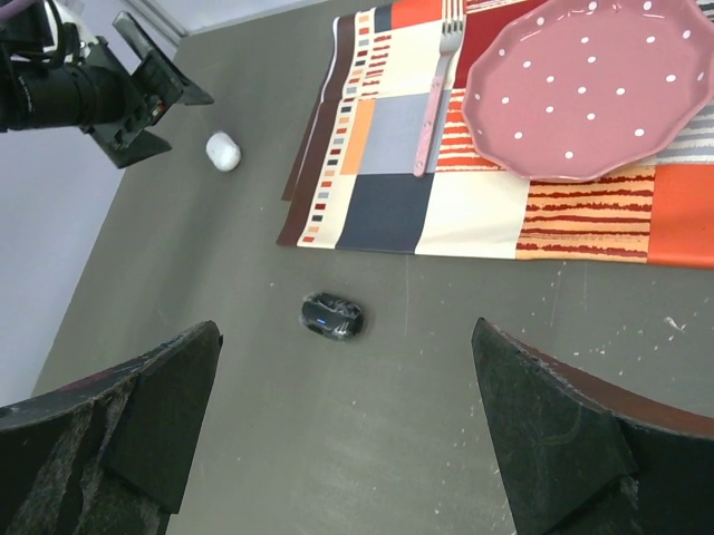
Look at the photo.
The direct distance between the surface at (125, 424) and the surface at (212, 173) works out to 0.58 m.
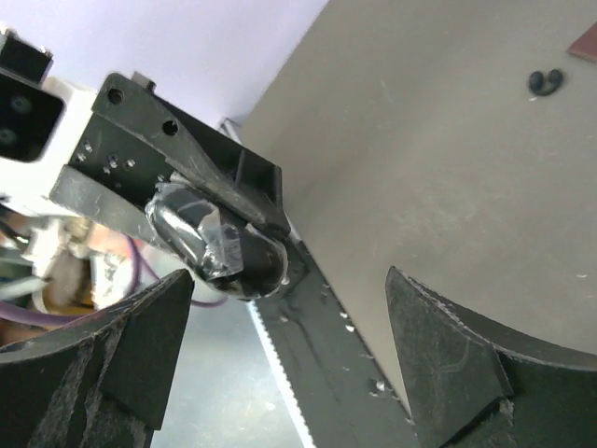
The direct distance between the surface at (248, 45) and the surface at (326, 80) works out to 0.19 m.
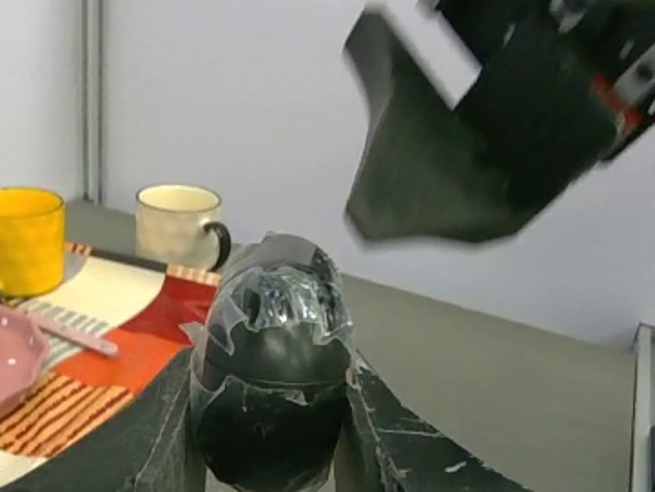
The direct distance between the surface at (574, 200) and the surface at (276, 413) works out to 0.71 m.
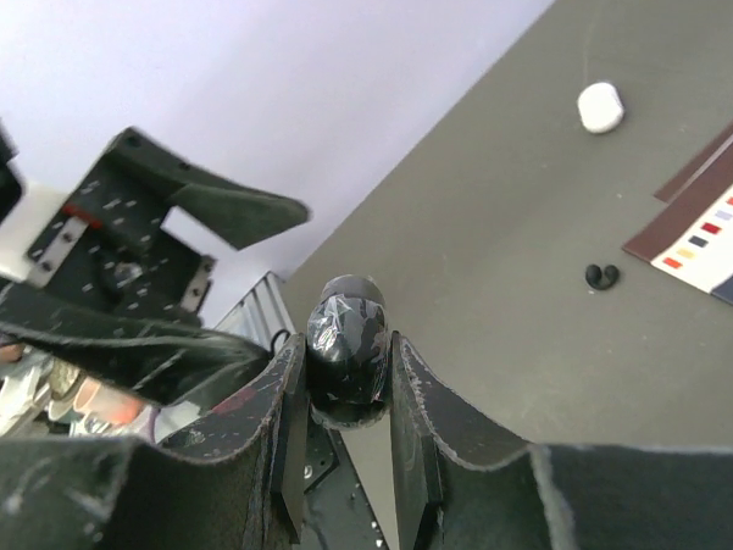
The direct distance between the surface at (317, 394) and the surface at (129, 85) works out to 0.63 m.
